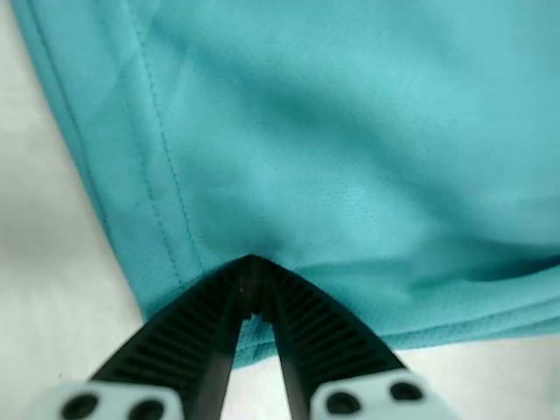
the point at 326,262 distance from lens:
12.3 cm
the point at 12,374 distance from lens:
13.4 cm
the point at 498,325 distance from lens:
12.5 cm
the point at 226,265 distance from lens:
11.9 cm
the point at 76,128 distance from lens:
10.3 cm
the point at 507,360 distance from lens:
13.2 cm
